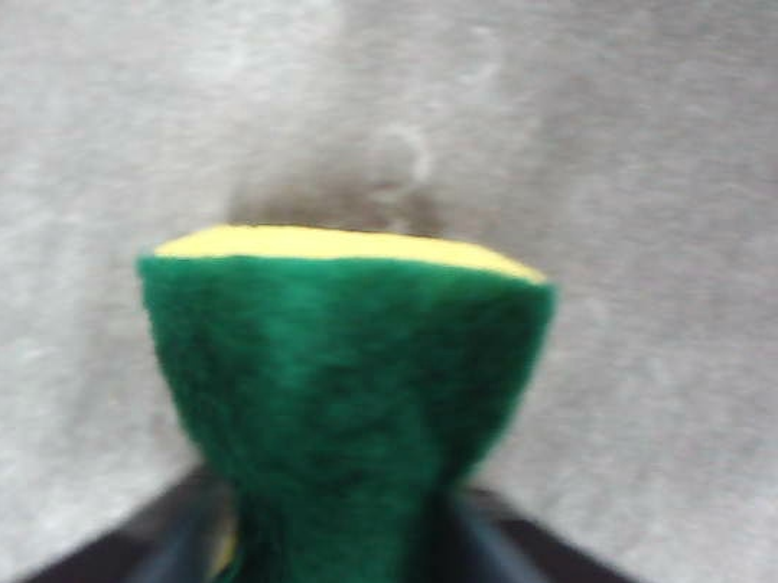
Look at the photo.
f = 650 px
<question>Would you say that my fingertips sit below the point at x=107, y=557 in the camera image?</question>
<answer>no</answer>
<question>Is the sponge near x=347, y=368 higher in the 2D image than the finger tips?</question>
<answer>yes</answer>
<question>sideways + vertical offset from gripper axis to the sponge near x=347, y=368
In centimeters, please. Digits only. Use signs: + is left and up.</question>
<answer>-0.3, 3.1</answer>
